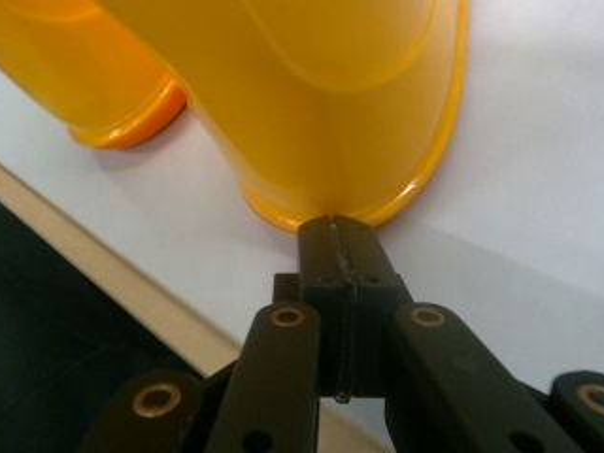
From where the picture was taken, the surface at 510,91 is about 13cm away.
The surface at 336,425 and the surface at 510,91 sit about 11cm from each other.
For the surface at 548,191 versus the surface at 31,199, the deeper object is the surface at 31,199.
